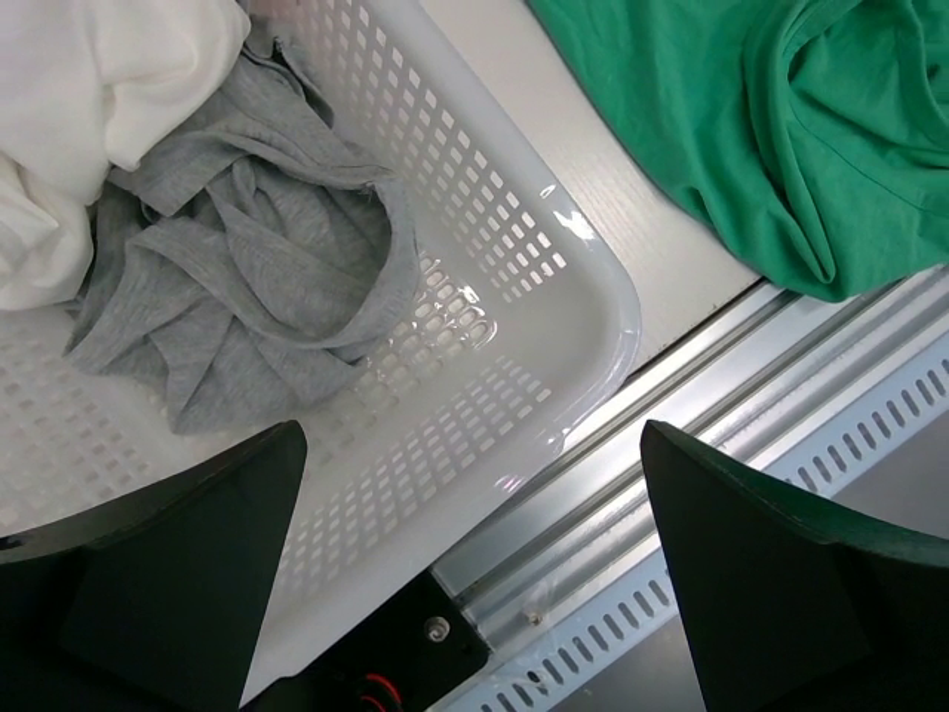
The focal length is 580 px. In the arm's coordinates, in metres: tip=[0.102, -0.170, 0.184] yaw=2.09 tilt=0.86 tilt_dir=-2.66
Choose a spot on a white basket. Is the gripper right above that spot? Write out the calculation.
White basket: at (519, 337)
Spot straight below the gripper: (464, 391)
Offset right in the image ≈ 0.028 m
Offset up in the image ≈ 0.028 m
Image right, in the arm's axes = (cos(yaw), sin(yaw)) = (cos(2.09), sin(2.09)) = (-0.496, 0.868)
Image up, in the arm's axes = (-sin(yaw), cos(yaw)) = (-0.868, -0.496)
Move = offset right × image right + offset up × image up = 0.028 × (-0.496, 0.868) + 0.028 × (-0.868, -0.496) = (-0.038, 0.010) m
Target = tip + move = (0.102, -0.170) + (-0.038, 0.010) = (0.064, -0.160) m
Distance to move = √((-0.038)² + 0.010²) = 0.039 m
Lined up (within 0.02 m)? 0.039 ≥ 0.02, so no
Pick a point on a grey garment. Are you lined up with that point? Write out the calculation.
Grey garment: at (255, 267)
Spot straight below the gripper: (464, 391)
Offset right in the image ≈ -0.092 m
Offset up in the image ≈ 0.058 m
Image right, in the arm's axes = (cos(yaw), sin(yaw)) = (cos(2.09), sin(2.09)) = (-0.496, 0.868)
Image up, in the arm's axes = (-sin(yaw), cos(yaw)) = (-0.868, -0.496)
Move = offset right × image right + offset up × image up = -0.092 × (-0.496, 0.868) + 0.058 × (-0.868, -0.496) = (-0.005, -0.109) m
Target = tip + move = (0.102, -0.170) + (-0.005, -0.109) = (0.097, -0.279) m
Distance to move = √((-0.005)² + (-0.109)²) = 0.109 m
Lined up (within 0.02 m)? 0.109 ≥ 0.02, so no
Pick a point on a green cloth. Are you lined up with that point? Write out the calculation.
Green cloth: at (789, 119)
Spot straight below the gripper: (464, 391)
Offset right in the image ≈ 0.169 m
Offset up in the image ≈ 0.139 m
Image right, in the arm's axes = (cos(yaw), sin(yaw)) = (cos(2.09), sin(2.09)) = (-0.496, 0.868)
Image up, in the arm's axes = (-sin(yaw), cos(yaw)) = (-0.868, -0.496)
Move = offset right × image right + offset up × image up = 0.169 × (-0.496, 0.868) + 0.139 × (-0.868, -0.496) = (-0.204, 0.078) m
Target = tip + move = (0.102, -0.170) + (-0.204, 0.078) = (-0.102, -0.092) m
Distance to move = √((-0.204)² + 0.078²) = 0.218 m
Lined up (within 0.02 m)? 0.218 ≥ 0.02, so no
